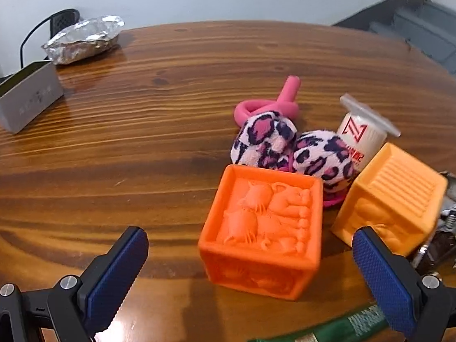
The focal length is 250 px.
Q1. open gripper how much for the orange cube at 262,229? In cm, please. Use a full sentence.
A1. The width across the orange cube at 262,229 works out to 5.2cm.

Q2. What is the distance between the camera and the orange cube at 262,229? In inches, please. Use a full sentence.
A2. From the viewpoint of this photo, the orange cube at 262,229 is 4.4in away.

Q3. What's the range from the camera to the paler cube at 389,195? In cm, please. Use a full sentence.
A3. In this image, the depth of the paler cube at 389,195 is roughly 12.4cm.

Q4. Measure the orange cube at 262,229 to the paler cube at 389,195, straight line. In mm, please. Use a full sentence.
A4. Measured in 3D, the distance from the orange cube at 262,229 to the paler cube at 389,195 is 74mm.

